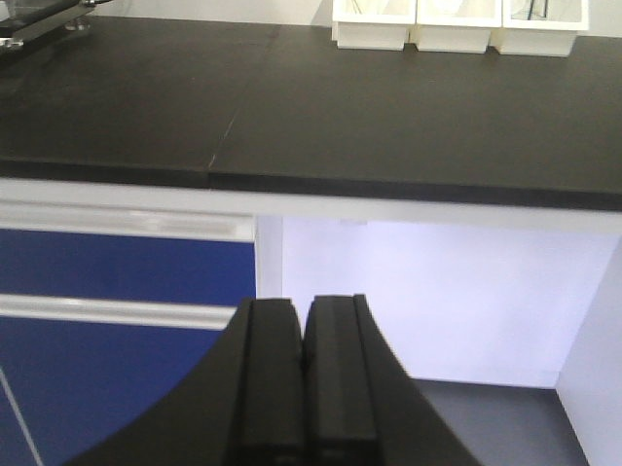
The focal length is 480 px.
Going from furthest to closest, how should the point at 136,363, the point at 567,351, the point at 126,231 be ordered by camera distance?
the point at 567,351, the point at 136,363, the point at 126,231

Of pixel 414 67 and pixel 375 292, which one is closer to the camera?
pixel 414 67

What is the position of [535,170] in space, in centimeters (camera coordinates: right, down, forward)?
(24.4, -6.8, 53.0)

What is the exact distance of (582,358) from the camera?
1.018 metres

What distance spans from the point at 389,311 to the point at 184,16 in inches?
32.75

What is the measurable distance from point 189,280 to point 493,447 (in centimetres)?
79.9

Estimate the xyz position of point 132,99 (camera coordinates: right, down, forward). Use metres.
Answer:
(-0.246, -0.184, 0.656)

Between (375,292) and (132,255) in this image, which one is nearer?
(132,255)

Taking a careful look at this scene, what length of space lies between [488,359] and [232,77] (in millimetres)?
828

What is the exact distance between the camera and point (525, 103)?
712 millimetres

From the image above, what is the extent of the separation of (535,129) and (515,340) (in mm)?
599

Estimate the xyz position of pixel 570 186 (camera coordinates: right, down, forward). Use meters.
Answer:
(0.267, -0.048, 0.502)

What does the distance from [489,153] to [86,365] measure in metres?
0.613

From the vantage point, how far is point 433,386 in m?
1.168

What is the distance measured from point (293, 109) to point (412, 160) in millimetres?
197

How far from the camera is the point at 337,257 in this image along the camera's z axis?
0.981 m

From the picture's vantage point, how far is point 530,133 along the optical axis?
61.7 cm

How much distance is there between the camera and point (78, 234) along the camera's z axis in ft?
1.868

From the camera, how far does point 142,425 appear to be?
7.3cm

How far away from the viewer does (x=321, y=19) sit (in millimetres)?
1107

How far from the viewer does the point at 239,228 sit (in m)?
0.545

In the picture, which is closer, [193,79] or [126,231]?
[126,231]

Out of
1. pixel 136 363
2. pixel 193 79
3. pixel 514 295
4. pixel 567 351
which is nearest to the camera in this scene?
pixel 136 363
